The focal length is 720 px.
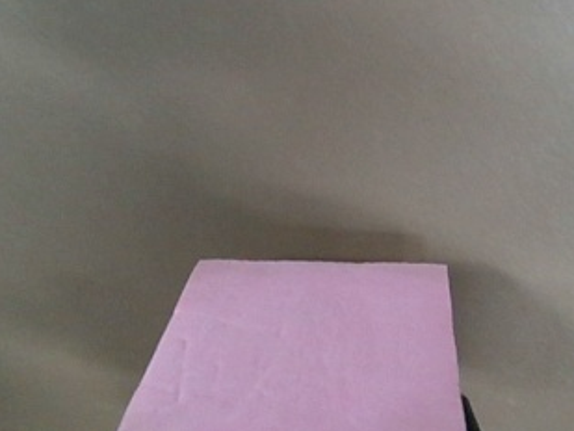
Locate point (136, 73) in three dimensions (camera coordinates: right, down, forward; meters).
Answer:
(-0.039, -0.037, 0.190)

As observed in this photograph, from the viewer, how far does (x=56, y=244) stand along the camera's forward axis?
8.45 inches

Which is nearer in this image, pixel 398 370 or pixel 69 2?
pixel 398 370

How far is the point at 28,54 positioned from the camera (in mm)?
195

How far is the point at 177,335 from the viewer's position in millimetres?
148

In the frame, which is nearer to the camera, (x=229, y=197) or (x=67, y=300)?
(x=229, y=197)

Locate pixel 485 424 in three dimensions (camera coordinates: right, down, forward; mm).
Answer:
(56, 59, 202)

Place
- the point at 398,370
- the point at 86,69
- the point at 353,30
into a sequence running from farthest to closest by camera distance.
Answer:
1. the point at 86,69
2. the point at 353,30
3. the point at 398,370

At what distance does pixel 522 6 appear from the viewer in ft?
0.527

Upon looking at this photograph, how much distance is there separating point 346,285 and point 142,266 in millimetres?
72

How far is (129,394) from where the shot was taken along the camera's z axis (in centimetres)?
22.8

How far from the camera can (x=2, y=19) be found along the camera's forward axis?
0.194m

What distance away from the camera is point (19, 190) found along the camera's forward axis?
0.211m

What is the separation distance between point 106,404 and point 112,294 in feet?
0.125

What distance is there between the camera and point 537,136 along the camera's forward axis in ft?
0.559

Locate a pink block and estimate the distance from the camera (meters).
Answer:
[298,430], 0.121 meters

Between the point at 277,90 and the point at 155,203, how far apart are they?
48mm
